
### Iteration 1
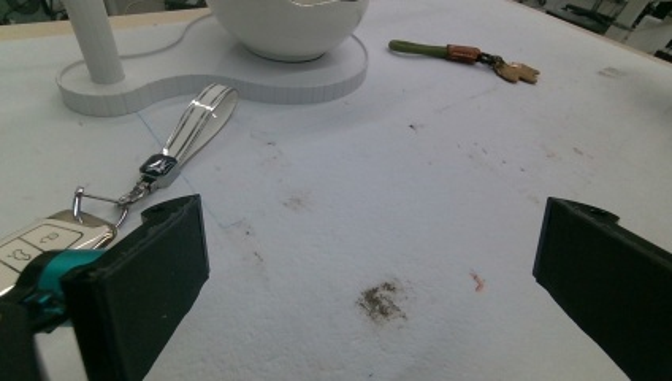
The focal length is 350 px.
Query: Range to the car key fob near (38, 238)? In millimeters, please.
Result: ~143 mm

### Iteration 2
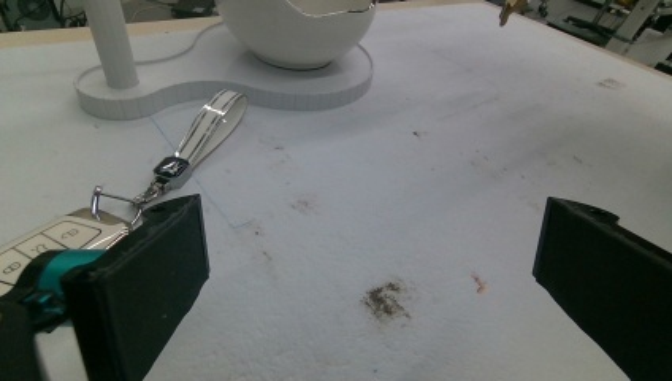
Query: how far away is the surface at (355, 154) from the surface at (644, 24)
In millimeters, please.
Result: ~2547 mm
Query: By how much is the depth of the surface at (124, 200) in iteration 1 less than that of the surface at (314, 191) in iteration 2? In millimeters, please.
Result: 41 mm
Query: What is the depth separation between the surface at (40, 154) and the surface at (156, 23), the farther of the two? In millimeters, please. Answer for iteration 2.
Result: ~199 mm

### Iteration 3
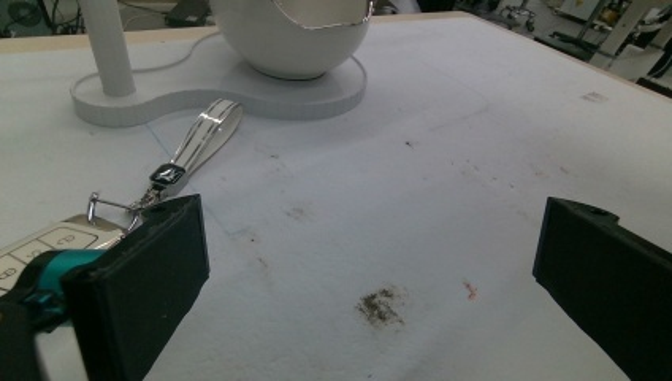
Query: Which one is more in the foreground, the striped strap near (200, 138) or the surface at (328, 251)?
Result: the surface at (328, 251)
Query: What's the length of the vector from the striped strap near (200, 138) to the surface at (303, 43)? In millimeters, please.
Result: ~108 mm
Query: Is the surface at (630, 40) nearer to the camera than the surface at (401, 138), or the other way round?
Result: the surface at (401, 138)

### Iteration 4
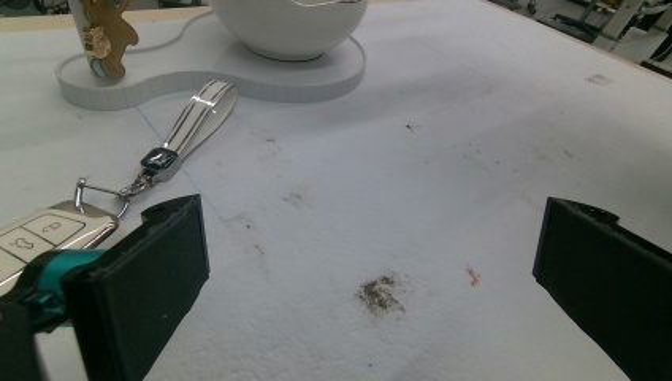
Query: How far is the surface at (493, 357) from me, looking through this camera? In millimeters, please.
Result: ~155 mm

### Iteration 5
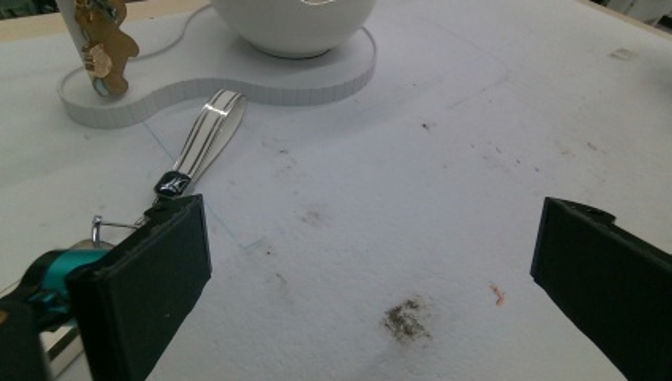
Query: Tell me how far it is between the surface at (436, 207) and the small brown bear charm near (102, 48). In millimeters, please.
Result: ~216 mm
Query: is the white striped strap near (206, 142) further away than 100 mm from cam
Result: yes
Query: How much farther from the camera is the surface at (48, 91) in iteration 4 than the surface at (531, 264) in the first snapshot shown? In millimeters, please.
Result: 37 mm
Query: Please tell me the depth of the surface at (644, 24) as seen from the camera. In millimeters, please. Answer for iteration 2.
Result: ~1914 mm

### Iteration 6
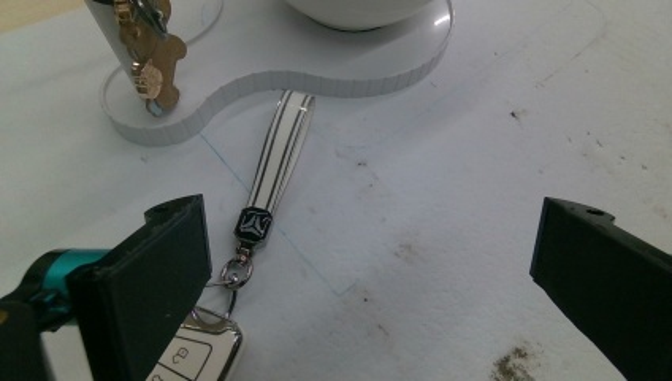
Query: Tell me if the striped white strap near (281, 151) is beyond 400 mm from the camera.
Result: no
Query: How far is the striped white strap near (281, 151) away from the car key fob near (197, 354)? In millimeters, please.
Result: ~99 mm
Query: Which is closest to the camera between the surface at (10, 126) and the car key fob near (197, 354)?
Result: the car key fob near (197, 354)
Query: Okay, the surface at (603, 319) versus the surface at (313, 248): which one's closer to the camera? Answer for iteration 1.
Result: the surface at (603, 319)
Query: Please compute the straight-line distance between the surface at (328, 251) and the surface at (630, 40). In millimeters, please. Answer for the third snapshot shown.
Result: ~2796 mm
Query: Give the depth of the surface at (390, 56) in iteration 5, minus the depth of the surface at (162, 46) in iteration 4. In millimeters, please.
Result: 61 mm
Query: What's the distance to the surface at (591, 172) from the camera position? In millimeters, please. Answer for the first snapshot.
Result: ~271 mm
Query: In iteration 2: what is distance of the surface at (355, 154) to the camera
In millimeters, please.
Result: ~250 mm
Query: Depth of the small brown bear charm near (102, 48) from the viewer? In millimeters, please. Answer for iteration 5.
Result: ~191 mm
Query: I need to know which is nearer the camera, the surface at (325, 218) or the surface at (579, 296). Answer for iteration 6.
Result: the surface at (579, 296)
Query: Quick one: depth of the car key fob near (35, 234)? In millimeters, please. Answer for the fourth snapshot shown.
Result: ~140 mm
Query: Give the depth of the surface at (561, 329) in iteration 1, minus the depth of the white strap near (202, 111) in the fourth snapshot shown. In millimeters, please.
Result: -48 mm
